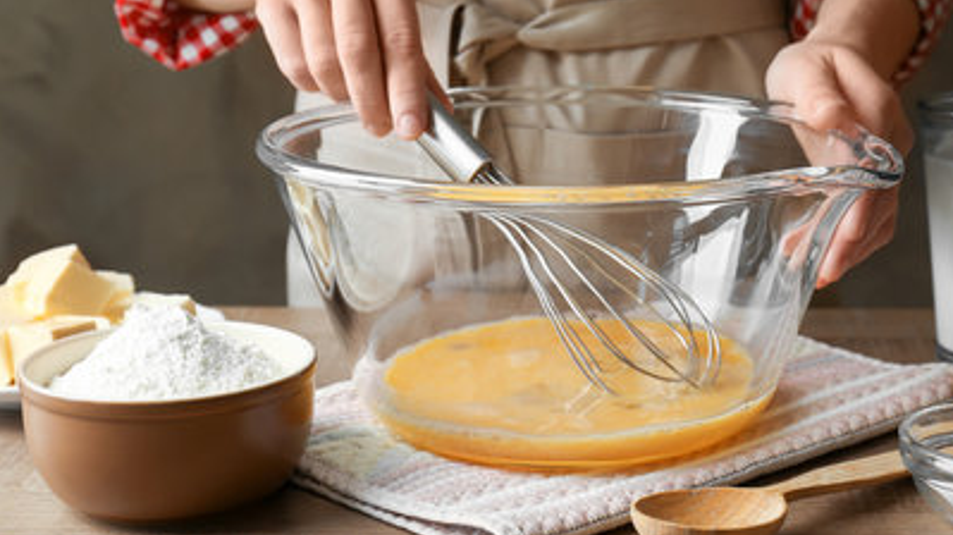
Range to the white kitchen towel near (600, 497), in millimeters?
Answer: Around 862 millimeters.
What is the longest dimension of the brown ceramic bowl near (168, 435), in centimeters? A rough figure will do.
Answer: Around 11 centimeters.
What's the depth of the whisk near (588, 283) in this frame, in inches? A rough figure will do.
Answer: Around 36 inches.
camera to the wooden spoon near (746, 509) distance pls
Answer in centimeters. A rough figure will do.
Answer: Around 84 centimeters.
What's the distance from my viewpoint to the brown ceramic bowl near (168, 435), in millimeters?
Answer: Around 831 millimeters.
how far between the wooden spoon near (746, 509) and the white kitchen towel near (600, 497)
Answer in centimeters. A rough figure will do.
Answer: Around 6 centimeters.
